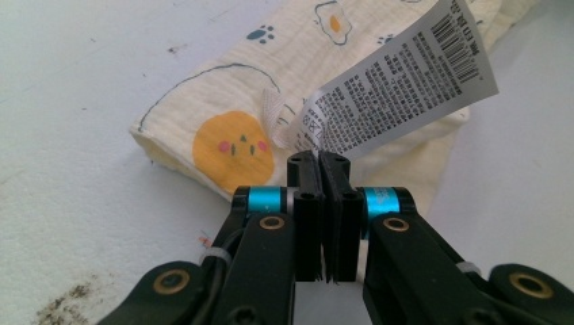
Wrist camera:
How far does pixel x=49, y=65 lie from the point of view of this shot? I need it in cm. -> about 18.3 centimetres
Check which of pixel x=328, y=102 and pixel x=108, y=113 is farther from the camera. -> pixel x=108, y=113
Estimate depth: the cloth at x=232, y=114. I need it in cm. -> about 13.4 centimetres
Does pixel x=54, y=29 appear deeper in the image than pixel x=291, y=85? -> yes
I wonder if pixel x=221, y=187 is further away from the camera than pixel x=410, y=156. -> no
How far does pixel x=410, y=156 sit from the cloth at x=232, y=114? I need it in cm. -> about 9.0 centimetres
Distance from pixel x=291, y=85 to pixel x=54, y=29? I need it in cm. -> about 18.0 centimetres
